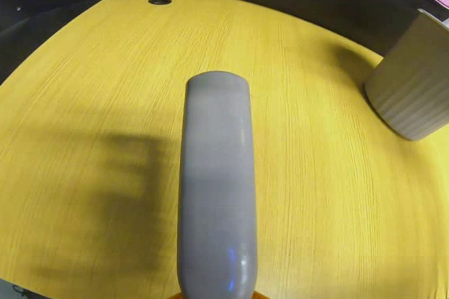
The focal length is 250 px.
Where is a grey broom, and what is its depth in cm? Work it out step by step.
Position in the image: (217, 189)
Edges: (177, 265), (257, 265)
Span in the image = 257 - 177 = 80 px
True span ≈ 3.4 cm
Depth = focal length · true span / span in the image = 250 · 3.4 / 80 = 10.6 cm
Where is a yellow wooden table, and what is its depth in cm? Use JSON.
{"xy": [348, 221], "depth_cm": 30.0}
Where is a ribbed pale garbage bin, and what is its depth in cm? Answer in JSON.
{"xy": [423, 90], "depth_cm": 30.5}
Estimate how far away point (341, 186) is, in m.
0.321
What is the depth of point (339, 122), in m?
0.375
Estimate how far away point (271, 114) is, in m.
0.343
